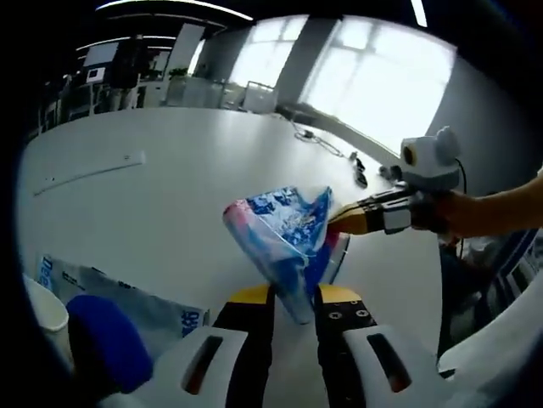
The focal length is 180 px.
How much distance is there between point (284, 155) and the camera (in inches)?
20.91

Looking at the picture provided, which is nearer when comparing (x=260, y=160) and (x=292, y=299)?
(x=292, y=299)

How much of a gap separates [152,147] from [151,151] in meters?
0.025

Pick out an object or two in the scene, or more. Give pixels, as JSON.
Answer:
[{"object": "flat white packet", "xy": [127, 302]}, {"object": "tissue pack", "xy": [284, 234]}, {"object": "paper cup", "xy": [42, 314]}, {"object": "pale strip", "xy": [89, 170]}]

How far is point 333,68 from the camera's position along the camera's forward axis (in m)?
1.847

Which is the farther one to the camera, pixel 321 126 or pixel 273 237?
pixel 321 126

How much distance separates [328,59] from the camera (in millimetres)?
1844

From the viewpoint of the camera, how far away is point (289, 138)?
2.440 ft

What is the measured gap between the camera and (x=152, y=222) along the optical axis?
17.3cm

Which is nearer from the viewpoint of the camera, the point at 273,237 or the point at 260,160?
the point at 273,237

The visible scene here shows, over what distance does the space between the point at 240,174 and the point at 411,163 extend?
0.293 meters

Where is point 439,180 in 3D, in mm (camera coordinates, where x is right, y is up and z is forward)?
(173, 34, 152)

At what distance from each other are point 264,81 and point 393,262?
3.513 meters

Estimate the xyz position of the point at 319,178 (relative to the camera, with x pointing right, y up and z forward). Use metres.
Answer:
(0.081, 0.087, 0.486)

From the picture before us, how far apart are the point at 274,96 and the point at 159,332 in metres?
2.280

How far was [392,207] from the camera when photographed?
181 millimetres

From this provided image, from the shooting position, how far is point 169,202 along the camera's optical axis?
0.210 m

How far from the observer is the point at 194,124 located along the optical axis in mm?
494
